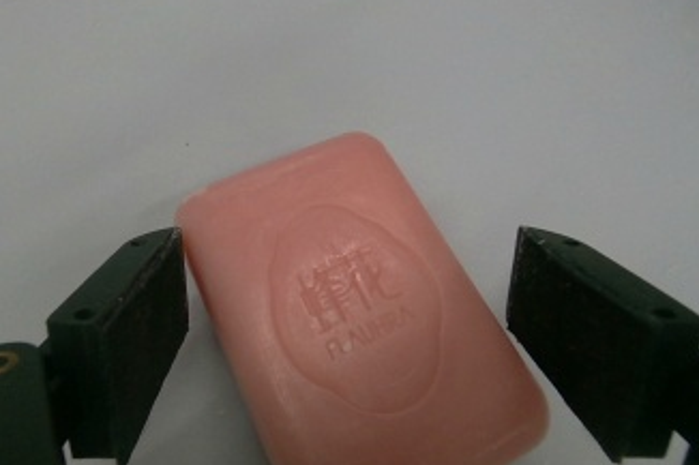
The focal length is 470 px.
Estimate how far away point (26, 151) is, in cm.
13.5
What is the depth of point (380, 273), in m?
0.095
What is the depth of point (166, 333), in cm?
8.2
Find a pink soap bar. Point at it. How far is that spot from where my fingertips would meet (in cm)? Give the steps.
Where the fingertips would meet: pixel (340, 260), depth ~ 11.4 cm
Pink soap bar: pixel (393, 395), depth ~ 8.6 cm
Ahead = object depth - fingertip depth = 8.6 - 11.4 = -2.8 cm
Right of the fingertips ~ 0.8 cm
Down from the fingertips ~ 2.3 cm
Straight-line distance = sqrt(ahead**2 + right**2 + down**2) = sqrt((-2.8)**2 + 0.8**2 + 2.3**2) = 3.7 cm
